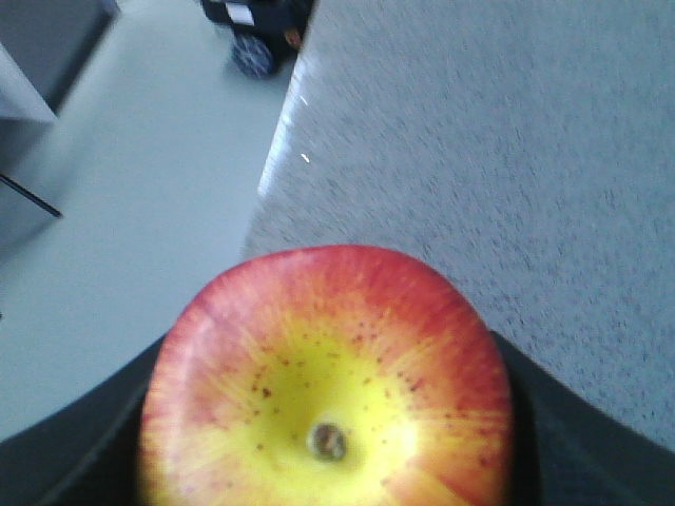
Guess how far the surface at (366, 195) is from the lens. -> 53.9 cm
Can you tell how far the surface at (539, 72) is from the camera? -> 61.0 cm
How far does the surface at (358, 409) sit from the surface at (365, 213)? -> 44.8 cm
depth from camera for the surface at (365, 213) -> 52.7 cm
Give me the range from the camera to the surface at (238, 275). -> 9.4 cm
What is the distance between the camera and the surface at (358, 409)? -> 8.3 cm
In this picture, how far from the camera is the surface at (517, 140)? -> 55.7 cm
